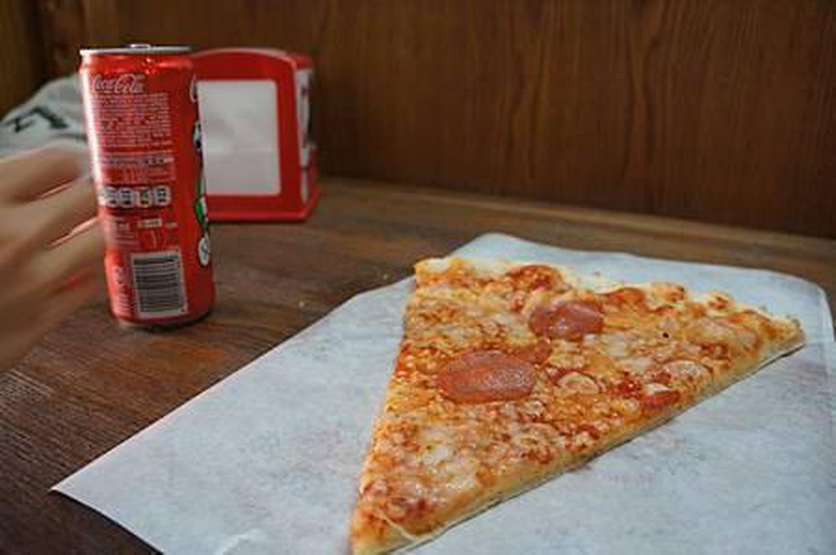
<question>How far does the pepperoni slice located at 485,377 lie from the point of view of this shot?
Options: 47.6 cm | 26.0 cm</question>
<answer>47.6 cm</answer>
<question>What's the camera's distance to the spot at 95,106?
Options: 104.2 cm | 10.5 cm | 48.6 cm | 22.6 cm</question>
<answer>48.6 cm</answer>
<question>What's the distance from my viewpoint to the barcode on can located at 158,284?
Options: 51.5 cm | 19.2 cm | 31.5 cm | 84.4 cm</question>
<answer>51.5 cm</answer>
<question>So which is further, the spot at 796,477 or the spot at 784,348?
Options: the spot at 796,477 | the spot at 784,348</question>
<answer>the spot at 784,348</answer>
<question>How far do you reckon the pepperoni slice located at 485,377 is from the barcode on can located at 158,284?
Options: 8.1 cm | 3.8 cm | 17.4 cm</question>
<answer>17.4 cm</answer>
